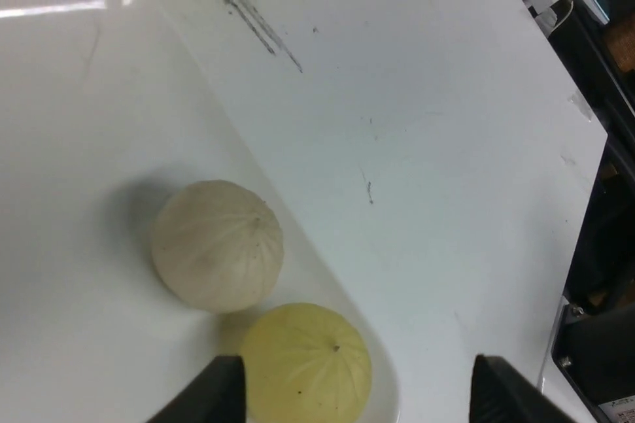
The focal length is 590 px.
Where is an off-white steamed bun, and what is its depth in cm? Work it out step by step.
Location: (217, 245)
Endpoints: (182, 300), (254, 193)
Apparent span = √((254 − 182)² + (300 − 193)²) = 129 px
True span ≈ 4.6 cm
Distance from the camera = focal length × true span / apparent span = 590 × 4.6 / 129 = 21.0 cm
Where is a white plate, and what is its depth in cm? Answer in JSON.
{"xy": [14, 195], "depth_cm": 18.6}
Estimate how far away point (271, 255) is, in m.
0.219
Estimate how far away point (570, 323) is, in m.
0.447
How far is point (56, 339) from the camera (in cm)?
17.9
